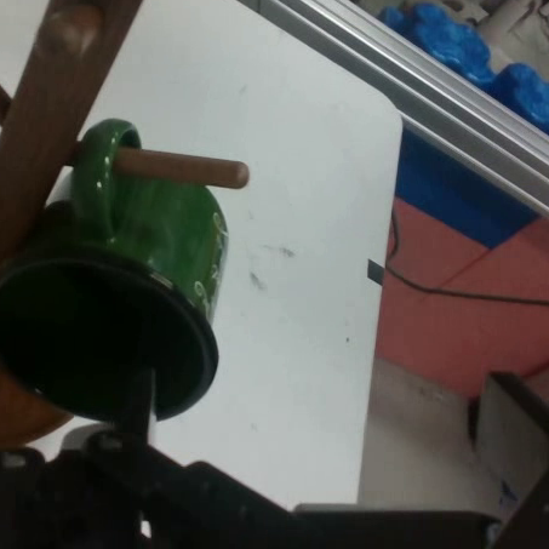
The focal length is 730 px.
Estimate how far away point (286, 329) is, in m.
0.467
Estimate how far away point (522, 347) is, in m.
1.229
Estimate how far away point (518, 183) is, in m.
0.921
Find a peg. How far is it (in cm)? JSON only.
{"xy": [177, 166], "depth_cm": 25.2}
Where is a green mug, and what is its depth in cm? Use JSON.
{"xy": [167, 240], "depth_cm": 27.3}
